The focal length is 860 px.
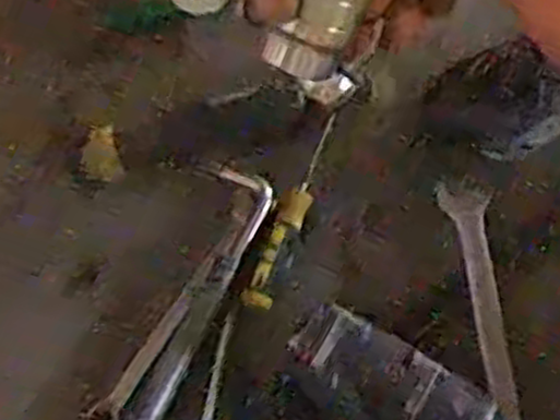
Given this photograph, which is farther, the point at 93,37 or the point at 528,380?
the point at 93,37

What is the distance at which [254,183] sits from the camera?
29.83 inches

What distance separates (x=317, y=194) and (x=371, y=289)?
0.310 feet

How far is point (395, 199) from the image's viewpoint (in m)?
0.742

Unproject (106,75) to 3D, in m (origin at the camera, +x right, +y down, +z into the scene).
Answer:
(-0.153, -0.119, 0.781)

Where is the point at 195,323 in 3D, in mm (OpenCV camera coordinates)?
(-69, 94, 720)

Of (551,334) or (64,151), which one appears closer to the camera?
(551,334)

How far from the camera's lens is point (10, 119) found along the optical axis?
73.0 centimetres

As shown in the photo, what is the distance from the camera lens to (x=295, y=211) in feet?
2.433

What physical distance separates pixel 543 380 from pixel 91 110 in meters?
0.449

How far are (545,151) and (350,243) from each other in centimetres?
18.5

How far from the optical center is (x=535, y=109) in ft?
2.412

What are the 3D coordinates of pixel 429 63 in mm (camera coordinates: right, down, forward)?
(131, -128, 752)

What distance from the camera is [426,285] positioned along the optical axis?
72.3 cm

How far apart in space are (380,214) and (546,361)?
0.185 m

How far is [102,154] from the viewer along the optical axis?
2.590 feet

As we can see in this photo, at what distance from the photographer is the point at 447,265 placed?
726mm

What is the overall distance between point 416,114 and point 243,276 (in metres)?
0.206

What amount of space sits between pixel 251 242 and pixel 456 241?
17.5 cm

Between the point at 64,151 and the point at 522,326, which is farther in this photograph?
the point at 64,151

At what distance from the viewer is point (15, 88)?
0.723 meters
